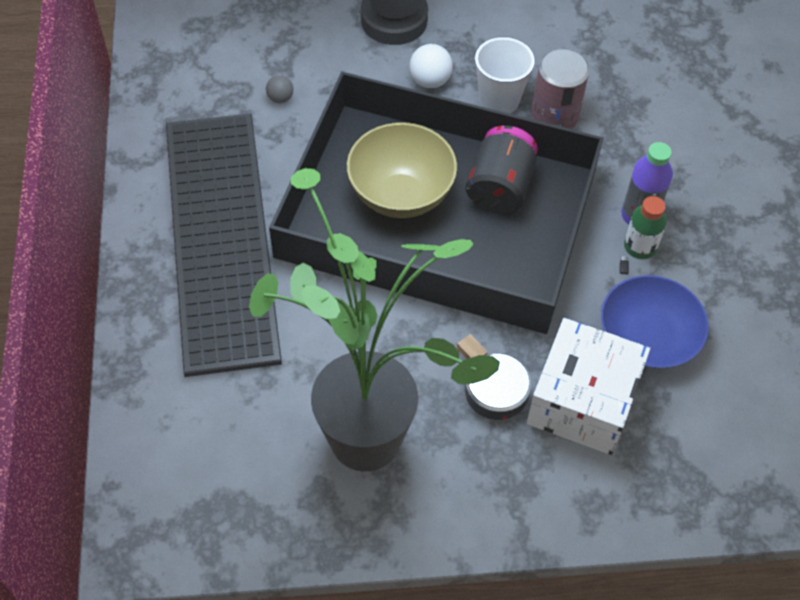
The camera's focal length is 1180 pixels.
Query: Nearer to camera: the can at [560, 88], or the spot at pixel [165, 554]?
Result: The spot at pixel [165, 554].
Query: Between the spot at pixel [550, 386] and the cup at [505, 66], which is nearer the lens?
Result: The spot at pixel [550, 386].
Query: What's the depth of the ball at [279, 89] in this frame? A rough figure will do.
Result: About 6 ft.
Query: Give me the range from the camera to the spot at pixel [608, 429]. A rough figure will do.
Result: About 5 ft.
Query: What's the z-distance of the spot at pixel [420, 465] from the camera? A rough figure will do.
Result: About 5 ft.
